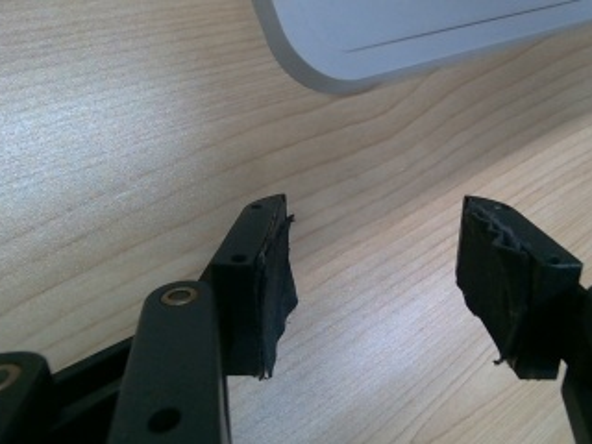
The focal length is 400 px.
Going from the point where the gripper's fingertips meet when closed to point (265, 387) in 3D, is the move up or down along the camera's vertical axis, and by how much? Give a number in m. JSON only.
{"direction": "down", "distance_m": 0.044}

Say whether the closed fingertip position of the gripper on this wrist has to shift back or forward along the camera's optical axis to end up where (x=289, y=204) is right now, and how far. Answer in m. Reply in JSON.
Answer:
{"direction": "forward", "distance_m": 0.020}

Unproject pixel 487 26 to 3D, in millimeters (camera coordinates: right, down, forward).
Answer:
(78, -79, 155)

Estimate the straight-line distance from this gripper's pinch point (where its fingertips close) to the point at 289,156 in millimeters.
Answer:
42

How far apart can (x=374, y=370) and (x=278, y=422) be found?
0.037m

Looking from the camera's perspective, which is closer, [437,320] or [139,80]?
[139,80]

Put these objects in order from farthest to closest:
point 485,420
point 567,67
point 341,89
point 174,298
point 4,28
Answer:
point 567,67, point 485,420, point 341,89, point 4,28, point 174,298

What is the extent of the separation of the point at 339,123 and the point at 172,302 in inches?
3.57

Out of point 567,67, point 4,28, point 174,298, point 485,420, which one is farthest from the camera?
point 567,67

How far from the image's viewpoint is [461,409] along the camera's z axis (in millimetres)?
154

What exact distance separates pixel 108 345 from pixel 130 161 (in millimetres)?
50

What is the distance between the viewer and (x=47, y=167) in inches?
4.29

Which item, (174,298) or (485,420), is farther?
(485,420)

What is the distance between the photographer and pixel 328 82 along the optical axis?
5.17 inches

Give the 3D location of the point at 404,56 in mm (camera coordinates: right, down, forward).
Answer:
(39, -59, 139)

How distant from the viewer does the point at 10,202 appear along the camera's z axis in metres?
0.106

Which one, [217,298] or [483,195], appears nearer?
[217,298]

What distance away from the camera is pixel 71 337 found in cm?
10.9

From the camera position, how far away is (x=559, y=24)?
17.0 centimetres

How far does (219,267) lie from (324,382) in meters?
0.076

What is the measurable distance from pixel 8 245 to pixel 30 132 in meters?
0.029

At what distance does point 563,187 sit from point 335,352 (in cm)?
13.8

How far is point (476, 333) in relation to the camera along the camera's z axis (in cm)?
15.8

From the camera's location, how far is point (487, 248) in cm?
8.3

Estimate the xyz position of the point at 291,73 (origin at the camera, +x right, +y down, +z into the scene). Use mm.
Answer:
(-1, -49, 132)

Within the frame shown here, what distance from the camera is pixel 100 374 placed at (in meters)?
0.070

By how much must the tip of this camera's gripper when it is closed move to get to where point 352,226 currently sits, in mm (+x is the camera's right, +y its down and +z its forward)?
(-1, -6, 28)
